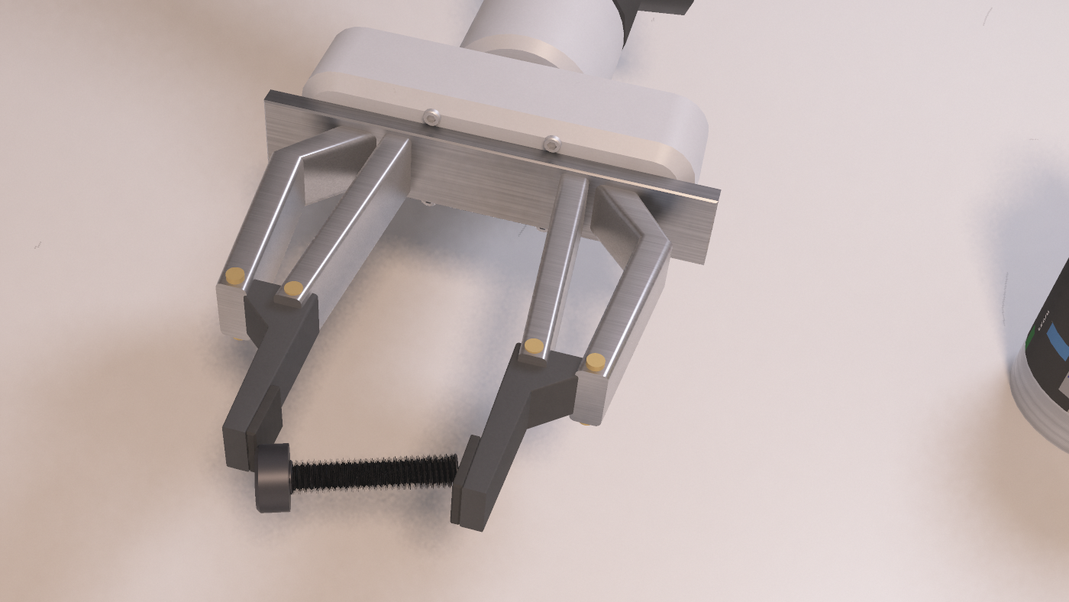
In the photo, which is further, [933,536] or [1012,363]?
[1012,363]

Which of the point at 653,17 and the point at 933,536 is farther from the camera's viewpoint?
the point at 653,17

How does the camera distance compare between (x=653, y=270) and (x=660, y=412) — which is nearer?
(x=653, y=270)

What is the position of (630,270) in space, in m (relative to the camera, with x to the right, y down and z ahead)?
(0.024, -0.008, 0.357)

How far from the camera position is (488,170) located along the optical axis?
38.7 centimetres

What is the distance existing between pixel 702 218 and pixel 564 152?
4.1 centimetres

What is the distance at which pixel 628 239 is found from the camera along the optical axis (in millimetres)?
374

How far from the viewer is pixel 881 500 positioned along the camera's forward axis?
44.5cm

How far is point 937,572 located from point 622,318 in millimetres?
151

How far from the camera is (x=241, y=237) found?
354 mm

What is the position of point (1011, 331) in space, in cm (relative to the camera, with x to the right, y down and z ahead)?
(17.3, 1.1, 51.3)

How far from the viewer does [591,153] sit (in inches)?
15.04

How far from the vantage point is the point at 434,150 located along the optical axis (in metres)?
0.387

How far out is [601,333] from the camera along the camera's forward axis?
34.1 centimetres

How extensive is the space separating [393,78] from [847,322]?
20.1 centimetres

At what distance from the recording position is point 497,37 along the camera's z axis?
0.404 meters

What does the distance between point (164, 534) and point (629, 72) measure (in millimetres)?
298
